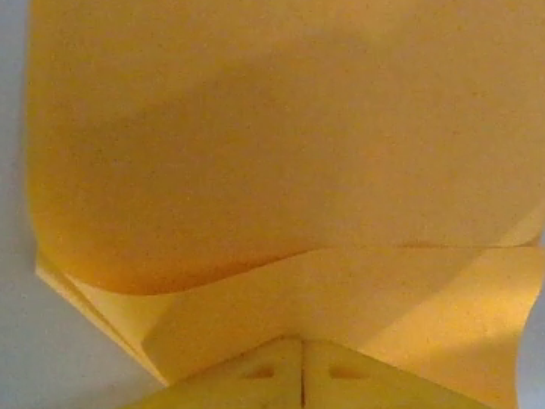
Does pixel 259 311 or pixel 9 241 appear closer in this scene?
pixel 9 241

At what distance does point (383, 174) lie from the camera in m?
0.093

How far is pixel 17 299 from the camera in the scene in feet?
0.223

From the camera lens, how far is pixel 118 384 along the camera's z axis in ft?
0.261

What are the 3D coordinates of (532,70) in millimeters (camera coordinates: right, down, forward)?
(47, -24, 106)

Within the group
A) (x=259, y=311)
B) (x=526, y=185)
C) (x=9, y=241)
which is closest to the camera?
(x=9, y=241)

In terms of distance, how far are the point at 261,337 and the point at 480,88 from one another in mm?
54

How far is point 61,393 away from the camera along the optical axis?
75mm

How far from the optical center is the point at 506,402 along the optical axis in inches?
5.25

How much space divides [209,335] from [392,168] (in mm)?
37

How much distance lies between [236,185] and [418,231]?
0.038 m

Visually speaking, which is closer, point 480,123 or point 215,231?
point 215,231

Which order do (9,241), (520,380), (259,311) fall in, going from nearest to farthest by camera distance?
(9,241)
(259,311)
(520,380)

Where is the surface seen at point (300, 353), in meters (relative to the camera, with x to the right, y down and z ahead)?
(0.004, 0.021, 0.086)

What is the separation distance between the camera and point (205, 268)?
0.081 m

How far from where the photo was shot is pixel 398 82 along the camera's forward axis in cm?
8.9

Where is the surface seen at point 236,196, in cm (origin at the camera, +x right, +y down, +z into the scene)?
(-0.5, -0.1, 8.0)

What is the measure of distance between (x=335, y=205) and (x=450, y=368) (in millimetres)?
49

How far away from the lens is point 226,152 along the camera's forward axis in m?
0.077

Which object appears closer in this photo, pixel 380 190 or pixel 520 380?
pixel 380 190

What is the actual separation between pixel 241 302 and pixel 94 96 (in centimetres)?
3.6

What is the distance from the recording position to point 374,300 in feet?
0.330
